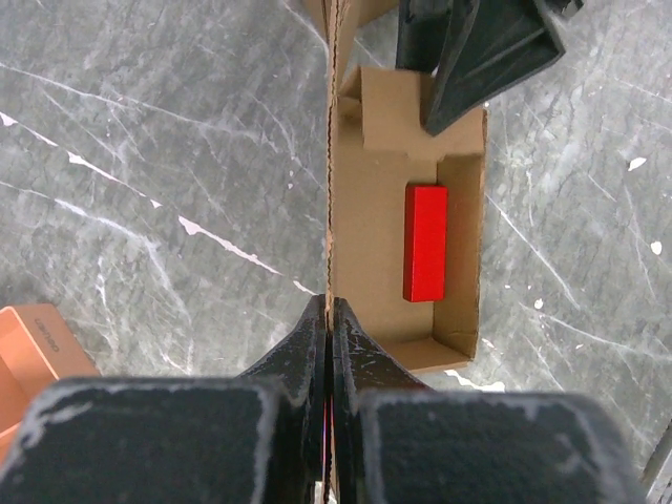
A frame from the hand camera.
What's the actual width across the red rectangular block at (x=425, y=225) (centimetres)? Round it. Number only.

3

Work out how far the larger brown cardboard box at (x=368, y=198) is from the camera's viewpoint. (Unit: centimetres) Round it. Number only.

31

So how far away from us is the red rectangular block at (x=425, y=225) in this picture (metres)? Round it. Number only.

0.30

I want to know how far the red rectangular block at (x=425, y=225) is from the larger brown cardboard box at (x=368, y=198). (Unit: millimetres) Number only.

47

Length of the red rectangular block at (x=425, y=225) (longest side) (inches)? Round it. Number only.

3

